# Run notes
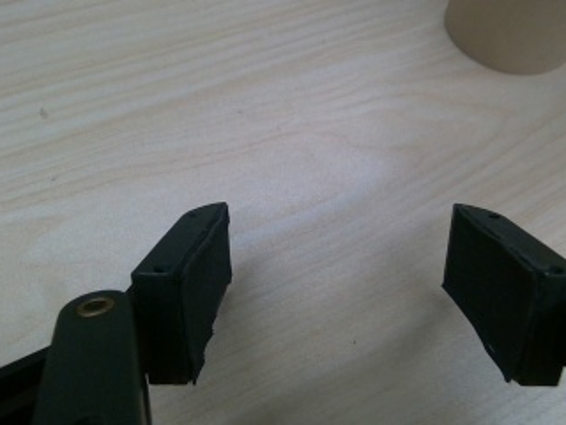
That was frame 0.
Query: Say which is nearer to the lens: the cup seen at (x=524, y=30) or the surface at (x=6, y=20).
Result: cup seen at (x=524, y=30)
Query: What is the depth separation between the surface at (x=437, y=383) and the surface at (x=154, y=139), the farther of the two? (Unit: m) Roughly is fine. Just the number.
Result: 0.04
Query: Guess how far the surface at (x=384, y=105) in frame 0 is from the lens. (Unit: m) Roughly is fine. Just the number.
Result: 0.14
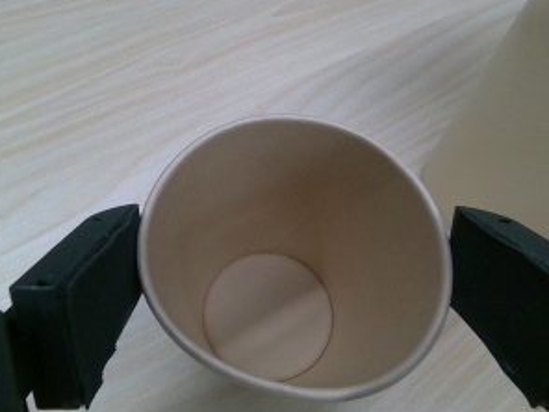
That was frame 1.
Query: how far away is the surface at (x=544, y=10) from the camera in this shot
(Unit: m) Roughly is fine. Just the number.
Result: 0.12
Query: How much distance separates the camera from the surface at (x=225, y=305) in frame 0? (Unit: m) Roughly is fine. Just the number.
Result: 0.11
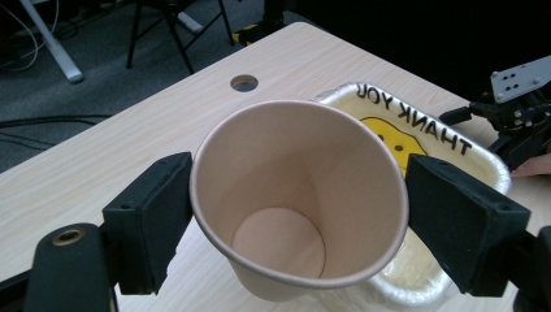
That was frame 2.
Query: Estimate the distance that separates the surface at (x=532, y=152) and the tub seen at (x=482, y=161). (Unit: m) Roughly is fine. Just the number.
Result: 0.18
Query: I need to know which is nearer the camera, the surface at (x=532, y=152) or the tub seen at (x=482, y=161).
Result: tub seen at (x=482, y=161)
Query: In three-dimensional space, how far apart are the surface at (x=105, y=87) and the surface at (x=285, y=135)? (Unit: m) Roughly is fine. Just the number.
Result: 1.56
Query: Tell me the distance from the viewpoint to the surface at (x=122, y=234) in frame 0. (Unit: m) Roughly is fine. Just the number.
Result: 0.12
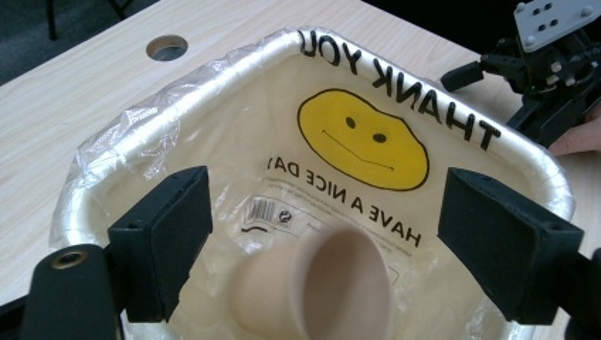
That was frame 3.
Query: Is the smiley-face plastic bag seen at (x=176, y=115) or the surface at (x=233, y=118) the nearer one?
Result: smiley-face plastic bag seen at (x=176, y=115)
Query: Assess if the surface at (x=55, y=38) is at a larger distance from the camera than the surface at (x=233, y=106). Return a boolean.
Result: True
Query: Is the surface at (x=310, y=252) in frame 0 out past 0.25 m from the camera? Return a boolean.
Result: False
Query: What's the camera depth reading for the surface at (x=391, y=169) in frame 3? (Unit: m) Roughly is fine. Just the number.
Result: 0.20
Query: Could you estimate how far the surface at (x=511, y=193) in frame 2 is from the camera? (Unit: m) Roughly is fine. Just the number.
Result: 0.37
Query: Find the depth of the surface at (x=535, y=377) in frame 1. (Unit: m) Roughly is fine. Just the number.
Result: 0.07
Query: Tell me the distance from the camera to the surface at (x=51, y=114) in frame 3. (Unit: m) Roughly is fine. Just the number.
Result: 0.31
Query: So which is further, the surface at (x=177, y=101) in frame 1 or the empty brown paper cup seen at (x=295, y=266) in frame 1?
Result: surface at (x=177, y=101) in frame 1
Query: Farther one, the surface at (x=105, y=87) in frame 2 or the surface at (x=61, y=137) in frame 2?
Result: surface at (x=105, y=87) in frame 2
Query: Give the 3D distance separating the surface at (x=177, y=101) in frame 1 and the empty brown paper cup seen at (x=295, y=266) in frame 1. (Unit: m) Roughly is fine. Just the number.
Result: 0.11
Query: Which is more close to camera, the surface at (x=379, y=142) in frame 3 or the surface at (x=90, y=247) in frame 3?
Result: surface at (x=90, y=247) in frame 3
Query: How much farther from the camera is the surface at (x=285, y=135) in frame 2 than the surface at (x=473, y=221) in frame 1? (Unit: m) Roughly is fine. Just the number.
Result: 0.05
